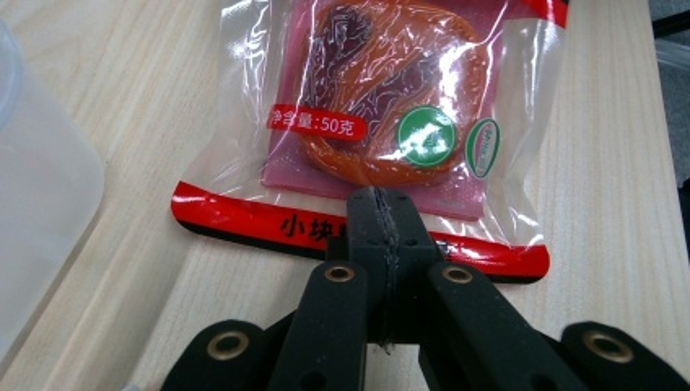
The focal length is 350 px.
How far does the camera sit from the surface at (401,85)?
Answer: ~3.7 inches
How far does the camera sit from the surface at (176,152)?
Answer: ~4.7 inches
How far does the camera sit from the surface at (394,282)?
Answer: ~2.8 inches
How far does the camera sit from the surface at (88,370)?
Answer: ~3.7 inches
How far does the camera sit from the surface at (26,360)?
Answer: ~3.7 inches
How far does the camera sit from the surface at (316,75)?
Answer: ~3.6 inches
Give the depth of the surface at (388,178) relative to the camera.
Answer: ~3.7 inches
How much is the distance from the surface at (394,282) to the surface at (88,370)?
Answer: ~3.4 inches
